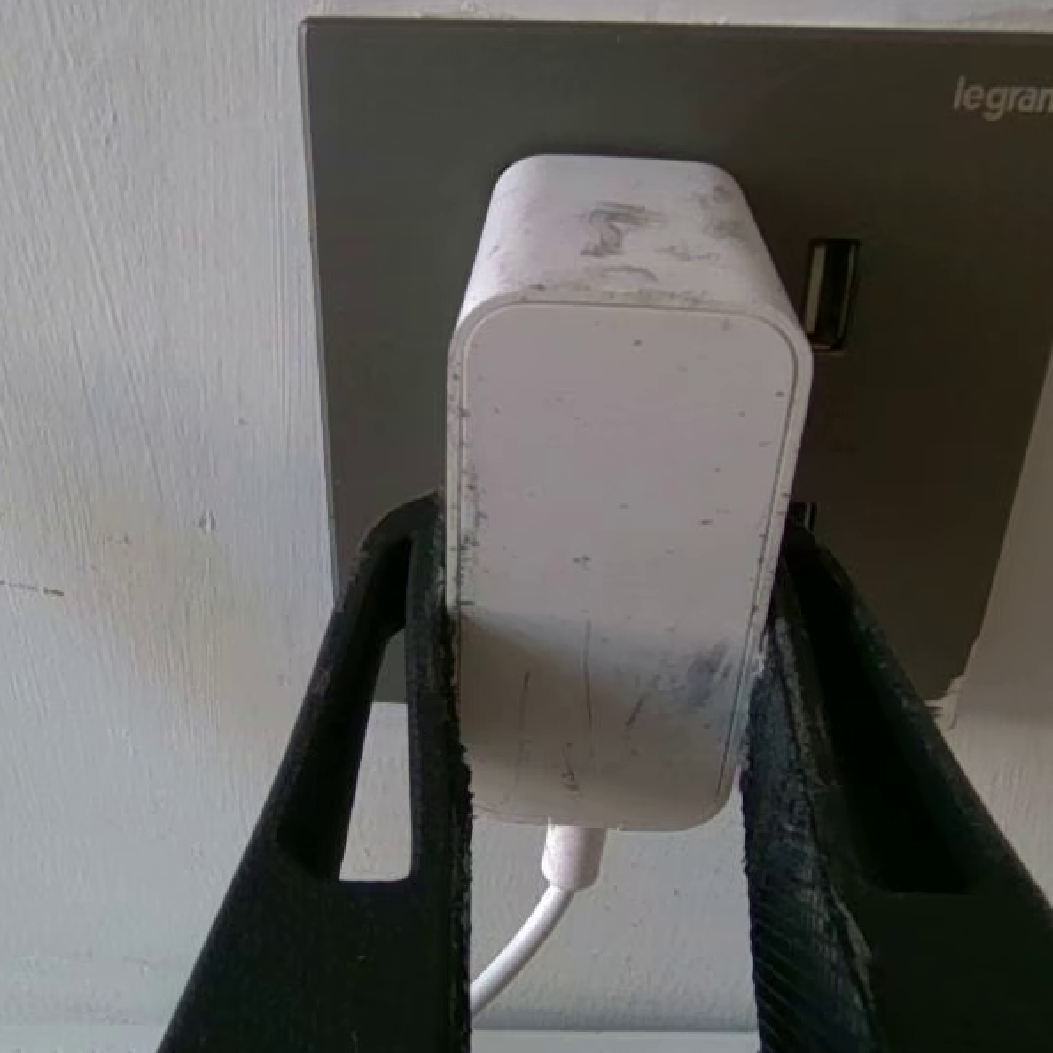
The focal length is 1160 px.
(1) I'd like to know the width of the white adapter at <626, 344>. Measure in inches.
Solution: roughly 1.2 in
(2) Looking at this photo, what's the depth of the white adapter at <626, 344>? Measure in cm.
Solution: roughly 9.8 cm
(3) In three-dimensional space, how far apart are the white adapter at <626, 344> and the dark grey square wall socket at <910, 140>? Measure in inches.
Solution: roughly 2.3 in
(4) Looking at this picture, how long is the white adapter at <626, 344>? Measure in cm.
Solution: roughly 7.3 cm
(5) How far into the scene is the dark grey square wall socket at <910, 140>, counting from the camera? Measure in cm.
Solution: roughly 13.1 cm
